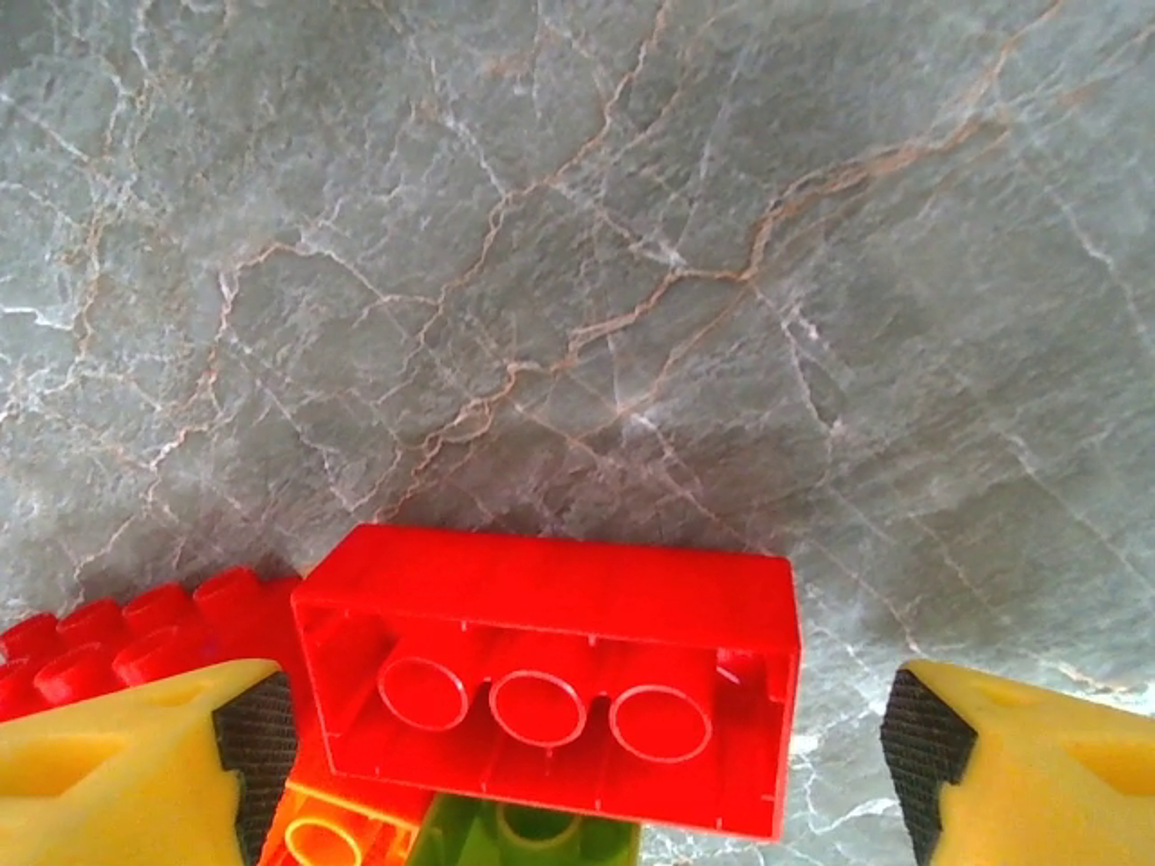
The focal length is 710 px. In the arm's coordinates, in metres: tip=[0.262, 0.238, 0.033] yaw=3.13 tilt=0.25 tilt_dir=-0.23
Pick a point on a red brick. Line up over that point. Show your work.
Red brick: at (551, 677)
Going straight down, the gripper lands at: (587, 692)
Error right in the image ≈ -0.004 m
Error up in the image ≈ 0.005 m
Image right, in the arm's axes = (cos(yaw), sin(yaw)) = (cos(3.13), sin(3.13)) = (-1.000, 0.012)
Image up, in the arm's axes = (-sin(yaw), cos(yaw)) = (-0.012, -1.000)
Move = error right × image right + error up × image up = -0.004 × (-1.000, 0.012) + 0.005 × (-0.012, -1.000) = (0.004, -0.005) m
Target = tip + move = (0.262, 0.238) + (0.004, -0.005) = (0.266, 0.233) m
Distance to move = √(0.004² + (-0.005)²) = 0.006 m
Lined up to begin with (within 0.02 m)? 0.006 < 0.02, so yes
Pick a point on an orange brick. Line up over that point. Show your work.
Orange brick: at (334, 839)
Going straight down, the gripper lands at: (587, 692)
Error right in the image ≈ -0.041 m
Error up in the image ≈ -0.036 m
Image right, in the arm's axes = (cos(yaw), sin(yaw)) = (cos(3.13), sin(3.13)) = (-1.000, 0.012)
Image up, in the arm's axes = (-sin(yaw), cos(yaw)) = (-0.012, -1.000)
Move = error right × image right + error up × image up = -0.041 × (-1.000, 0.012) + (-0.036) × (-0.012, -1.000) = (0.041, 0.036) m
Target = tip + move = (0.262, 0.238) + (0.041, 0.036) = (0.303, 0.274) m
Distance to move = √(0.041² + 0.036²) = 0.055 m
Lined up to begin with (within 0.02 m)? 0.055 ≥ 0.02, so no
